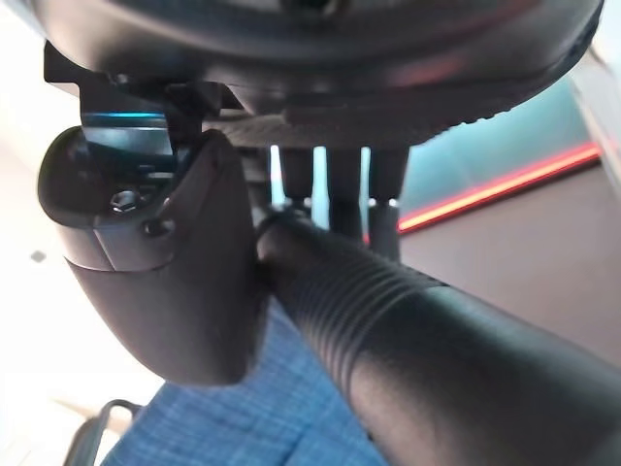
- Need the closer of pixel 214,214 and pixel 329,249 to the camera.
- pixel 214,214
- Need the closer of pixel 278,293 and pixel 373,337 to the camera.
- pixel 373,337
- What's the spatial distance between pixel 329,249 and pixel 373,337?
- about 31 mm
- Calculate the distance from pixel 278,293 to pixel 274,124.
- about 47 mm
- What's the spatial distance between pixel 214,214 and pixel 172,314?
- about 25 mm
